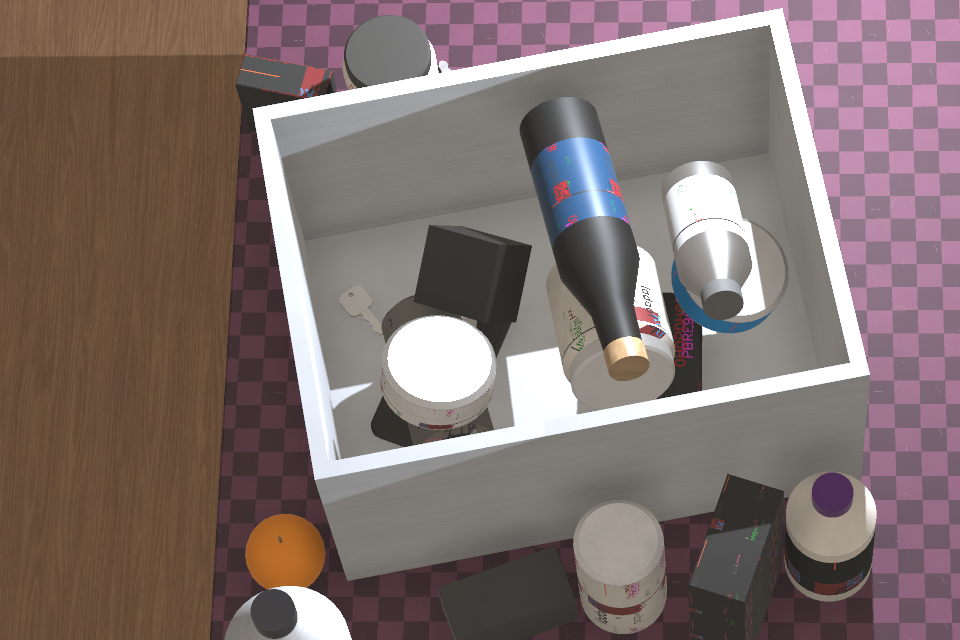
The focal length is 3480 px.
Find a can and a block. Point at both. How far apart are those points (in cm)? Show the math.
Can: at (438, 372), depth ≈ 256.8 cm
Block: at (472, 274), depth ≈ 259.7 cm
Offset in the image plane ≈ 7.7 cm
Depth offset = 259.7 − 256.8 = 2.9 cm
Total distance = √(offset in the image plane² + depth offset²) = √(7.7² + 2.9²) = 8.2 cm
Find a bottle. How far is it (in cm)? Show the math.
Position in the image: (707, 236)
Opposite edges: (673, 248), (744, 232)
Apparent span = √((744 − 673)² + (248 − 232)²) = 73 px
Physical span ≈ 5.4 cm
Depth = focal length × physical span ÷ apparent span = 3480 × 5.4 ÷ 73 = 257.4 cm
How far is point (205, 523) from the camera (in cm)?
343.7
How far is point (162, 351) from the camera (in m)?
3.513
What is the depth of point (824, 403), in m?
2.502
